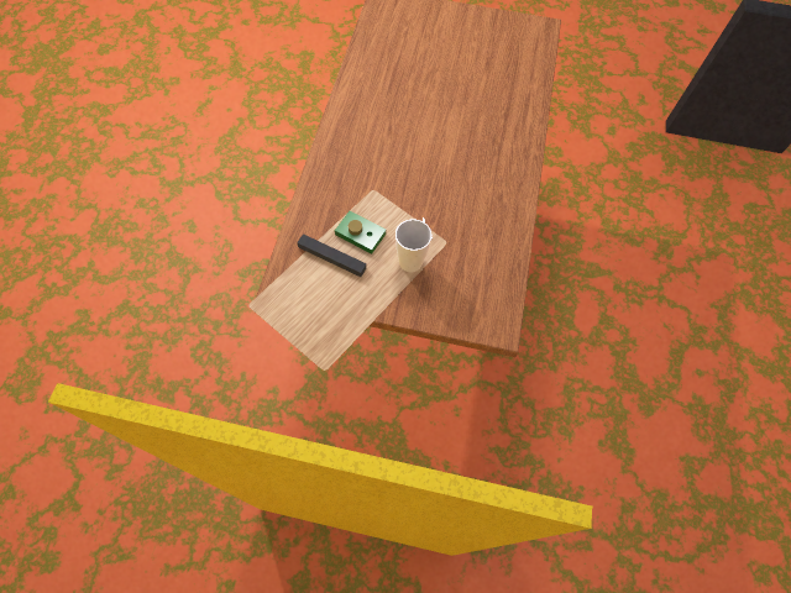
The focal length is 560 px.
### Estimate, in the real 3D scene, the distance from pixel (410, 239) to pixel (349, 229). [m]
0.129

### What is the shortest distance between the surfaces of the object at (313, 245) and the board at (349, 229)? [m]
0.033

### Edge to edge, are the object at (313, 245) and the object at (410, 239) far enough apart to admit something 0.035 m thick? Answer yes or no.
yes

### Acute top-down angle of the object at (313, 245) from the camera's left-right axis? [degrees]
27

